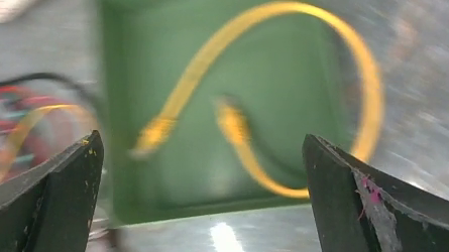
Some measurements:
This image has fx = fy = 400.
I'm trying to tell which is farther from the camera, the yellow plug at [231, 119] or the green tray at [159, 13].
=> green tray
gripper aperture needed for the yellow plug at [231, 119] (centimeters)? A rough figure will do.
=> 2
